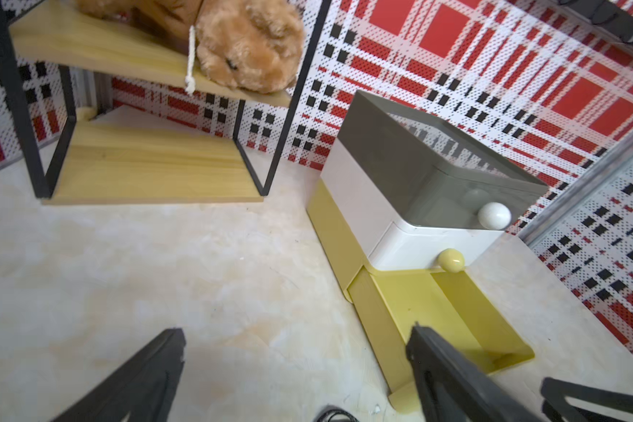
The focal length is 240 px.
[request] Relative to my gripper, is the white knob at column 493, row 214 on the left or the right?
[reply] Right
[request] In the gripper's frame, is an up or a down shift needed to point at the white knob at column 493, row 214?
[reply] Down
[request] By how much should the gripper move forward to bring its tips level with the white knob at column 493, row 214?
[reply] 6.6in
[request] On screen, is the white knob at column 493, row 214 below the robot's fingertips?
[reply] No
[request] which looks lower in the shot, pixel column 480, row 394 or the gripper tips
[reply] Pixel column 480, row 394
